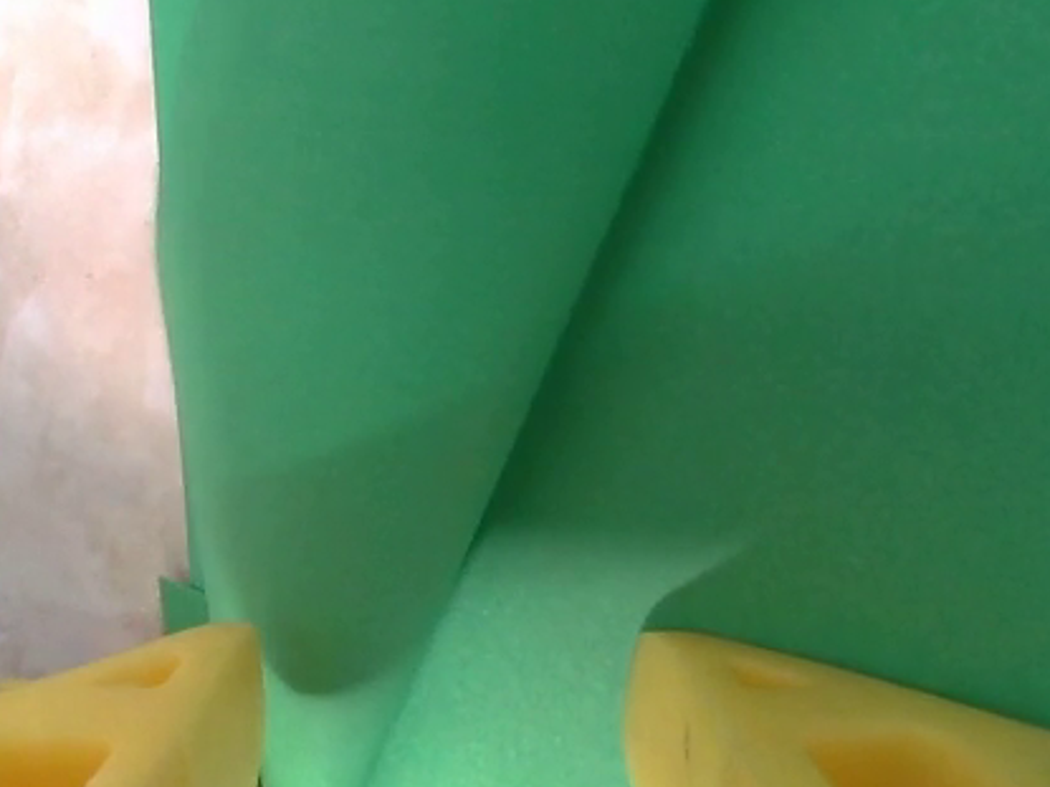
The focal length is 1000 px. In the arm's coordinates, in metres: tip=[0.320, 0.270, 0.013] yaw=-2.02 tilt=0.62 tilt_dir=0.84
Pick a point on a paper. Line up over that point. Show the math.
Paper: pixel (909, 234)
Spot straight below the gripper: (496, 635)
Gap right in the image ≈ 0.033 m
Gap up in the image ≈ 0.045 m
Image right, in the arm's axes = (cos(yaw), sin(yaw)) = (cos(-2.02), sin(-2.02)) = (-0.434, -0.901)
Image up, in the arm's axes = (-sin(yaw), cos(yaw)) = (0.901, -0.434)
Move = gap right · image right + gap up · image up = 0.033 · (-0.434, -0.901) + 0.045 · (0.901, -0.434) = (0.026, -0.049) m
New position = tip + move = (0.320, 0.270) + (0.026, -0.049) = (0.346, 0.221) m
Distance to move = √(0.026² + (-0.049)²) = 0.055 m
Already lined up (within 0.02 m)? 0.055 ≥ 0.02, so no
